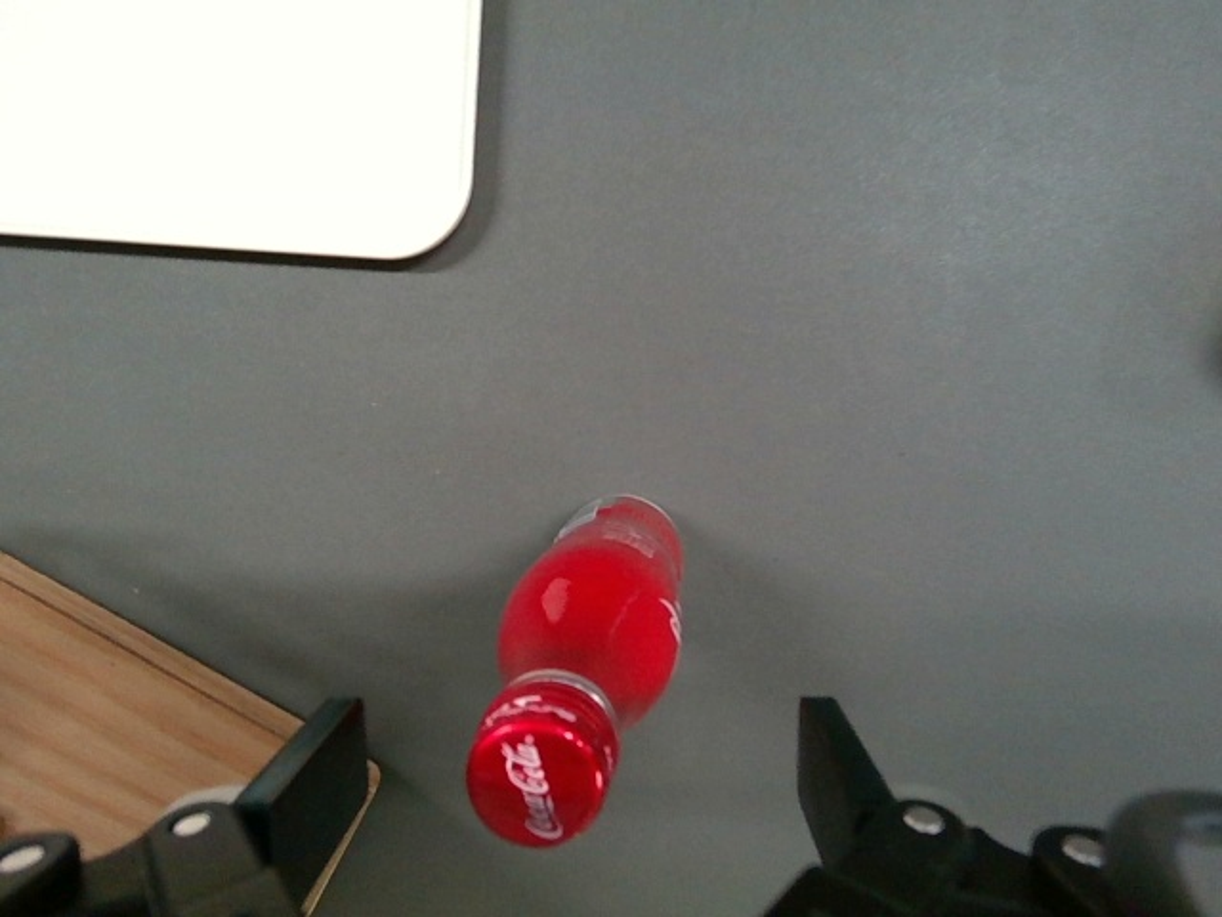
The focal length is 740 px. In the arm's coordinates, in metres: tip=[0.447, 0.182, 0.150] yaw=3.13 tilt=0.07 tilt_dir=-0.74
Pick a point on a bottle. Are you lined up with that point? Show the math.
Bottle: at (581, 648)
Where the gripper would land: (573, 712)
Error right in the picture ≈ -0.001 m
Error up in the picture ≈ 0.005 m
Picture right, in the arm's axes = (cos(yaw), sin(yaw)) = (cos(3.13), sin(3.13)) = (-1.000, 0.012)
Picture up, in the arm's axes = (-sin(yaw), cos(yaw)) = (-0.012, -1.000)
Move = error right × picture right + error up × picture up = -0.001 × (-1.000, 0.012) + 0.005 × (-0.012, -1.000) = (0.001, -0.005) m
New position = tip + move = (0.447, 0.182) + (0.001, -0.005) = (0.448, 0.177) m
Distance to move = √(0.001² + (-0.005)²) = 0.005 m
Lined up (within 0.02 m)? 0.005 < 0.02, so yes
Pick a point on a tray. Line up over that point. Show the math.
Tray: at (247, 113)
Where the gripper would land: (573, 712)
Error right in the picture ≈ -0.152 m
Error up in the picture ≈ 0.187 m
Picture right, in the arm's axes = (cos(yaw), sin(yaw)) = (cos(3.13), sin(3.13)) = (-1.000, 0.012)
Picture up, in the arm's axes = (-sin(yaw), cos(yaw)) = (-0.012, -1.000)
Move = error right × picture right + error up × picture up = -0.152 × (-1.000, 0.012) + 0.187 × (-0.012, -1.000) = (0.150, -0.189) m
New position = tip + move = (0.447, 0.182) + (0.150, -0.189) = (0.597, -0.007) m
Distance to move = √(0.150² + (-0.189)²) = 0.241 m
Lined up before moving (within 0.02 m)? 0.241 ≥ 0.02, so no
